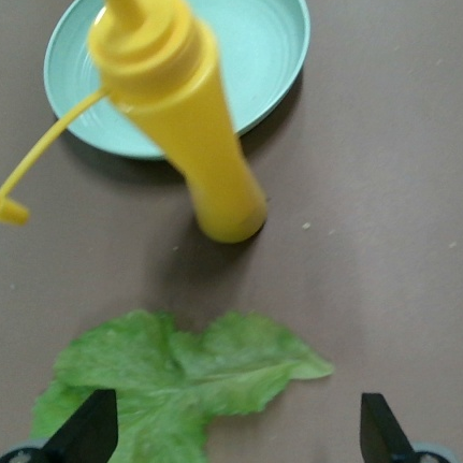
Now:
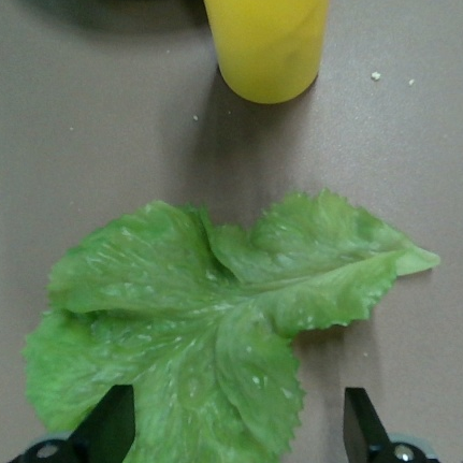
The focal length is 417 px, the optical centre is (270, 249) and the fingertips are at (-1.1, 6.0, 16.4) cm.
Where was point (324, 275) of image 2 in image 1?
[244, 374]
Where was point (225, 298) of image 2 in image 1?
[175, 384]
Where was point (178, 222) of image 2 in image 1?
[149, 327]
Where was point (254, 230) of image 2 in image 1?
[203, 335]
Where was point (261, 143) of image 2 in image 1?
[220, 269]
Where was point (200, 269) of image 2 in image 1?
[161, 361]
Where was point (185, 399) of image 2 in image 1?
[137, 457]
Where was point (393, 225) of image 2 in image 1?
[305, 339]
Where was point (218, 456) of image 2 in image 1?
out of view
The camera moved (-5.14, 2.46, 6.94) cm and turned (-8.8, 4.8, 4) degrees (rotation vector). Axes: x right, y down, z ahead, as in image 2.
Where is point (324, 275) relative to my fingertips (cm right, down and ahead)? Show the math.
In image 1: (244, 374)
Lens distortion: small
With the camera's turn undone = (244, 374) rotated by (8.8, -4.8, -4) degrees = (216, 310)
Parallax in x = 216 - 324 = -108 px
Pixels from centre = 216 - 270 = -54 px
Depth = (focal length × move right - pixels from centre × move ahead) / parallax = (417 × (-5.14) - (-54) × 6.94) / (-108) = (-2143.38 - (-374.76)) / (-108) = -1768.62 / (-108) = 16.4 cm
Right of the camera = (x - centre x) × depth / focal length = (324 - 270) × 16.4 / 417 = 2.1 cm
Down from the camera = (y - centre y) × depth / focal length = (275 - 249) × 16.4 / 417 = 1.0 cm
Offset = (right, down, depth) - fingertips = (2.1, 1.0, 16.4) - (-1.1, 6.0, 16.4) = (3.2, -5.0, 0.0) cm
Would closing now pinch that exact spot? no
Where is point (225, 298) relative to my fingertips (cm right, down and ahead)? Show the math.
In image 1: (175, 384)
Lens distortion: small
With the camera's turn undone = (175, 384) rotated by (8.8, -4.8, -4) degrees = (149, 326)
Parallax in x = 149 - 225 = -76 px
Pixels from centre = 149 - 270 = -121 px
Depth = (focal length × move right - pixels from centre × move ahead) / parallax = (417 × (-5.14) - (-121) × 6.94) / (-76) = (-2143.38 - (-839.74)) / (-76) = -1303.64 / (-76) = 17.2 cm
Right of the camera = (x - centre x) × depth / focal length = (225 - 270) × 17.2 / 417 = -1.9 cm
Down from the camera = (y - centre y) × depth / focal length = (298 - 249) × 17.2 / 417 = 2.0 cm
Offset = (right, down, depth) - fingertips = (-1.9, 2.0, 17.2) - (-1.1, 6.0, 16.4) = (-0.8, -4.0, 0.8) cm
Would closing now pinch that exact spot? no
